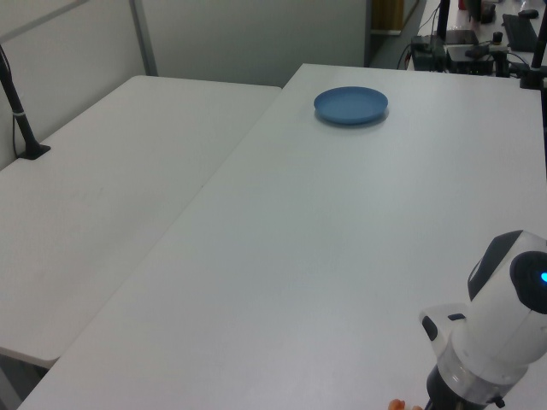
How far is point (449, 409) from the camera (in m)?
0.625
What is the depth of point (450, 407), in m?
0.621
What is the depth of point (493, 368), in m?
0.552
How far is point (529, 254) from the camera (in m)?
0.525
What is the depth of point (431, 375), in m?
0.655
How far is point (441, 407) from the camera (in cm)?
63.1
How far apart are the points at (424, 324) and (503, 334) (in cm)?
14.5
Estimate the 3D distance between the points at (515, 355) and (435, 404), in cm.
15.2
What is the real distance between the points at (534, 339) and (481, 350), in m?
0.060
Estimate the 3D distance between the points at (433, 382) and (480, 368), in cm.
9.4
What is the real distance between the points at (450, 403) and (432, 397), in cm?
2.6
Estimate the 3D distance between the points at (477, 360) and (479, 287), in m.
0.081
